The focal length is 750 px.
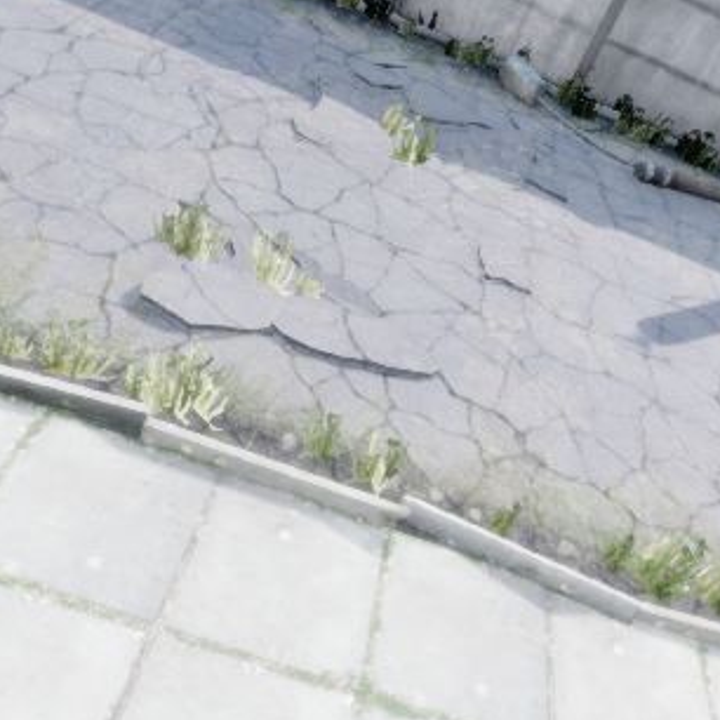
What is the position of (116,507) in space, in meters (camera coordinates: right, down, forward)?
(-1.22, 0.74, 3.91)

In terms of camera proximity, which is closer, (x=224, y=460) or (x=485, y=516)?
(x=224, y=460)

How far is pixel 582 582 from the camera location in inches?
168

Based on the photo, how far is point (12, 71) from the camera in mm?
6700

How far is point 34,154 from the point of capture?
5914 mm

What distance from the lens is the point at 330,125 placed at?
7.89 meters

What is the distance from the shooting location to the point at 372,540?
4.24 meters

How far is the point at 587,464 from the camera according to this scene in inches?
209

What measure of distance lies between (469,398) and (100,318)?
2550 mm

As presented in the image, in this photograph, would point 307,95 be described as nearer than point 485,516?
No

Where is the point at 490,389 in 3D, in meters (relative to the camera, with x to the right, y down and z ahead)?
(0.99, 0.22, 5.58)

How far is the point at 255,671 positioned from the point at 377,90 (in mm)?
7384

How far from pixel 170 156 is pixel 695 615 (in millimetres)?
5335

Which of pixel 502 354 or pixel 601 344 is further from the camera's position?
pixel 601 344

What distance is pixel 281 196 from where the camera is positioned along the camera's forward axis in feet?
21.7

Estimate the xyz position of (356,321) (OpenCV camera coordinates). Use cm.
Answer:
(-1, -29, 563)

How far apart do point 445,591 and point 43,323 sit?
2.86 meters

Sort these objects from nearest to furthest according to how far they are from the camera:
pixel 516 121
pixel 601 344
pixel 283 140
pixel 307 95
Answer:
pixel 601 344, pixel 283 140, pixel 307 95, pixel 516 121

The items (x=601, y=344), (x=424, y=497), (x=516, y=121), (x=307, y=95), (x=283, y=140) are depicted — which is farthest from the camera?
(x=516, y=121)

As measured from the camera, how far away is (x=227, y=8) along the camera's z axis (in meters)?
9.48

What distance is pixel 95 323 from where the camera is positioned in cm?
481

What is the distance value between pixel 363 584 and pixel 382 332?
213 centimetres

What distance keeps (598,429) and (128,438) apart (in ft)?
11.2
